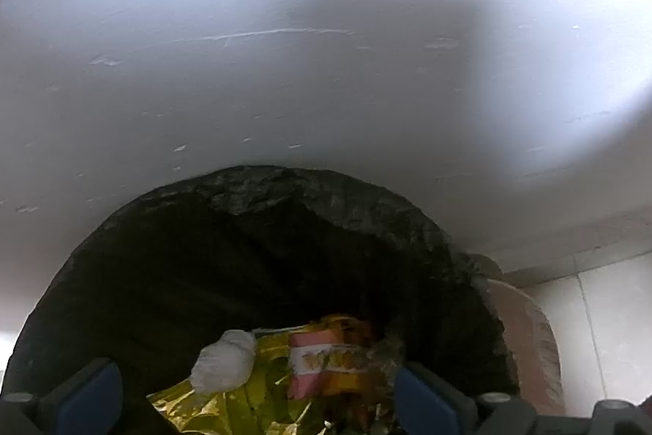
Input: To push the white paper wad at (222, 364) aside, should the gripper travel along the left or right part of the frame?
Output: Left
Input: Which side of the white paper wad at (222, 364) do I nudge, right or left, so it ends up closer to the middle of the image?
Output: Left
